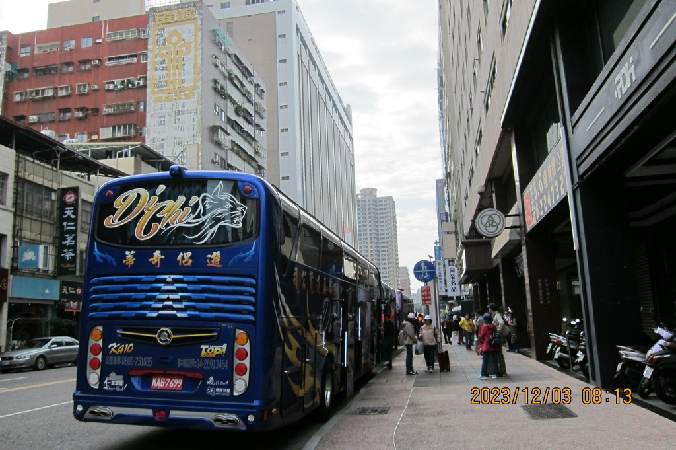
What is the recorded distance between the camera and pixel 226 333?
6719 millimetres

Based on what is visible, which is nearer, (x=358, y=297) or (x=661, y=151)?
(x=661, y=151)

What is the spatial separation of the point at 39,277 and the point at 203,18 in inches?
1336

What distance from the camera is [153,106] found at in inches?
2210

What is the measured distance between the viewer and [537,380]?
12.5 metres

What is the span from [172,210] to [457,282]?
3889 cm

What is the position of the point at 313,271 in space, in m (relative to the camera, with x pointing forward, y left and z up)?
(9.09, 0.40, -0.74)

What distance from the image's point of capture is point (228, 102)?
200 feet

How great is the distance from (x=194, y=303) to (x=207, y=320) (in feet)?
0.88

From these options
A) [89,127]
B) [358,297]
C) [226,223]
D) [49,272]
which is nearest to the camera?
[226,223]

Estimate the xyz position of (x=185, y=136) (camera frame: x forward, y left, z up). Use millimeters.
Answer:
(54375, 14711, 8515)

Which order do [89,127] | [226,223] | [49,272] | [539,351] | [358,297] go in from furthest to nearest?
[89,127], [49,272], [539,351], [358,297], [226,223]

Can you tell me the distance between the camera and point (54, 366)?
25.3m

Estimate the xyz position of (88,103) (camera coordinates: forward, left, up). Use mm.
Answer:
(58781, 25933, 12640)

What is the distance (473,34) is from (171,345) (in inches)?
937

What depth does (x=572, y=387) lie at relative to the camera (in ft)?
36.2

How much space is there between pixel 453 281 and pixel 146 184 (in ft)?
121

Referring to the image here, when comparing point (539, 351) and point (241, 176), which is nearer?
point (241, 176)

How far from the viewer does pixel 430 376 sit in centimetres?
1509

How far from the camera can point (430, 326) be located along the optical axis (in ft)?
53.9

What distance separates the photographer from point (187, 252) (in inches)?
275

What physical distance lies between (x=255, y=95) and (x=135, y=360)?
67562mm

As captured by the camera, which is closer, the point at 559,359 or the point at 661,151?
the point at 661,151
